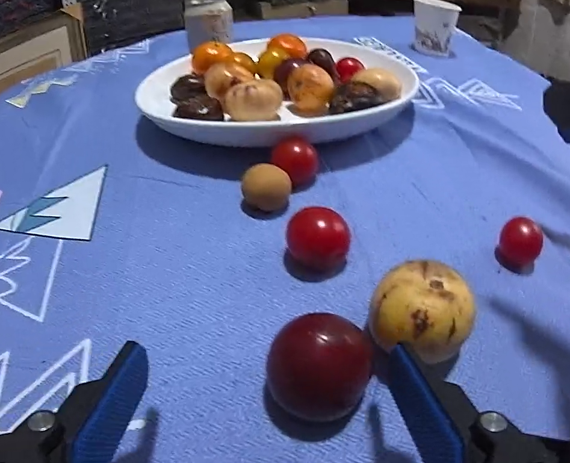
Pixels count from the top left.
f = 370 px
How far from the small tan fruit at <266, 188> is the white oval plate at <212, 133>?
About 6.2 centimeters.
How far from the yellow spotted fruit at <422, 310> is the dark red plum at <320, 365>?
About 4.2 centimeters.
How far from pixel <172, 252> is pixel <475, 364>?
About 16.7 centimeters.
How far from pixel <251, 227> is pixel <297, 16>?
About 137.8 centimeters.
